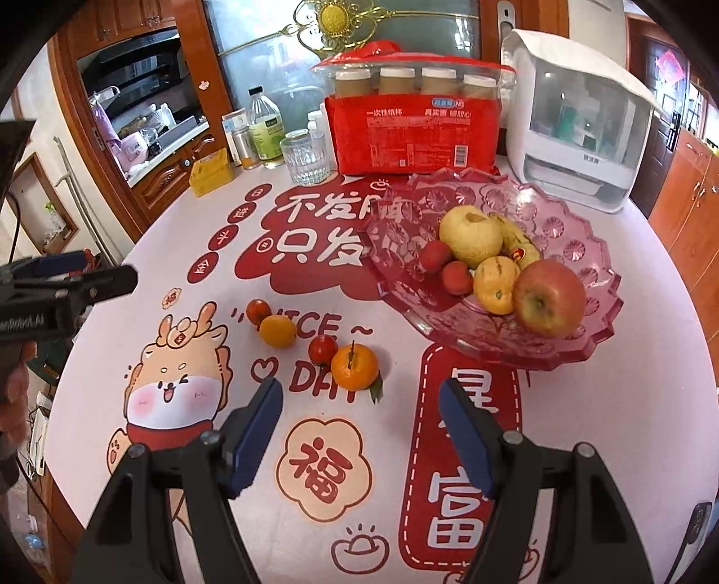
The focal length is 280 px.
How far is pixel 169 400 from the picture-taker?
240mm

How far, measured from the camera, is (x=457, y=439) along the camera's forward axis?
9.0cm

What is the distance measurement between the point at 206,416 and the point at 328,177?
1.411 ft

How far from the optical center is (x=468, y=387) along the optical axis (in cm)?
21.8

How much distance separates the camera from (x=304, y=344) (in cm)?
26.4

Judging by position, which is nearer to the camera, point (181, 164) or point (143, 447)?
point (143, 447)

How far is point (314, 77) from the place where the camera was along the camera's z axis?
0.45m

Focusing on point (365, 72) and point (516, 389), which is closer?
point (516, 389)

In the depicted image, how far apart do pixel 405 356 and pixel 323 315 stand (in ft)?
0.31

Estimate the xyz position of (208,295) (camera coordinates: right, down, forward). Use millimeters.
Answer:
(-202, -18, 324)

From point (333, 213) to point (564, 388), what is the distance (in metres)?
0.37

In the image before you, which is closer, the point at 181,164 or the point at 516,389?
the point at 516,389

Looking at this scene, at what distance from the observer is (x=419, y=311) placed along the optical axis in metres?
0.20

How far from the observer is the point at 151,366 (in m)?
0.27

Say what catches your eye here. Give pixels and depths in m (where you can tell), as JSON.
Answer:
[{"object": "table", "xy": [651, 404]}, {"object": "pink glass bowl", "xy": [579, 265]}, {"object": "red apple", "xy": [549, 298], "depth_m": 0.169}, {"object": "yellow fruit", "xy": [277, 331], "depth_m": 0.247}, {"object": "small red tomato", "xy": [322, 349], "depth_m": 0.235}, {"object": "tangerine", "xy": [355, 366], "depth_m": 0.209}]

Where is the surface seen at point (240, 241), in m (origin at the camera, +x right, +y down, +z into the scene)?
(-0.184, -0.104, 0.383)

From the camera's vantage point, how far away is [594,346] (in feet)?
0.49

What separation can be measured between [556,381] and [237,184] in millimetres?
647
